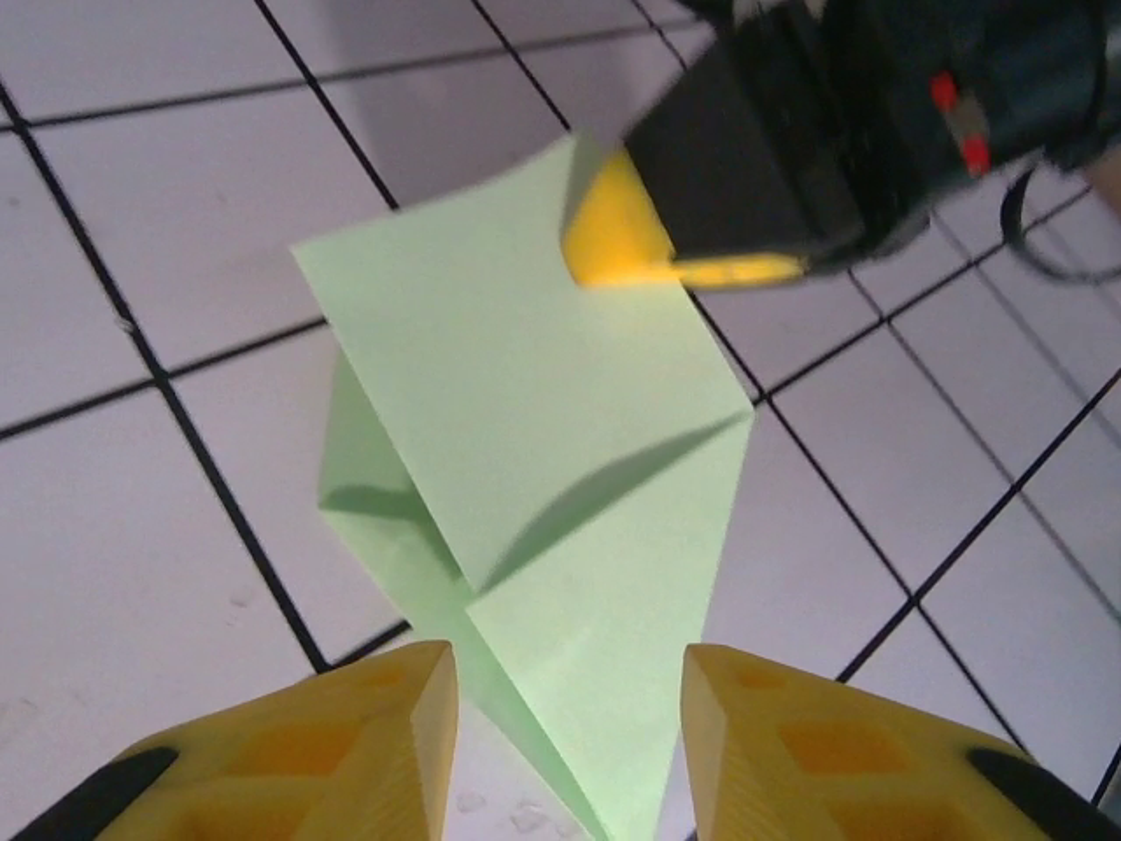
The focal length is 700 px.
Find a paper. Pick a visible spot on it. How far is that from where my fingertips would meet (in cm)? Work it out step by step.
Where the fingertips would meet: pixel (567, 676), depth ≈ 9.4 cm
Paper: pixel (538, 433), depth ≈ 19.3 cm
Ahead = object depth - fingertip depth = 19.3 - 9.4 = 9.9 cm
Right of the fingertips ≈ -0.7 cm
Down from the fingertips ≈ -3.2 cm
Distance = √(ahead² + right² + down²) = √(9.9² + (-0.7)² + (-3.2)²) = 10.4 cm
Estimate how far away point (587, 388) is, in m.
0.20
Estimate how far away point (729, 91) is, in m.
0.17
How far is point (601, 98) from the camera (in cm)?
33.3
